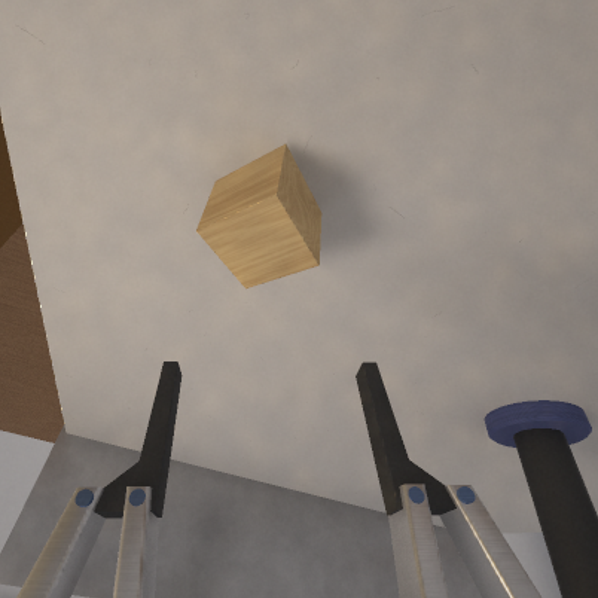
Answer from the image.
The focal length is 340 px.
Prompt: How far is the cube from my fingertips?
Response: 0.073 m

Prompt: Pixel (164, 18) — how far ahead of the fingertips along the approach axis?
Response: 0.124 m

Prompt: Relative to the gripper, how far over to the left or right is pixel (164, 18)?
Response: Left: 0.044 m

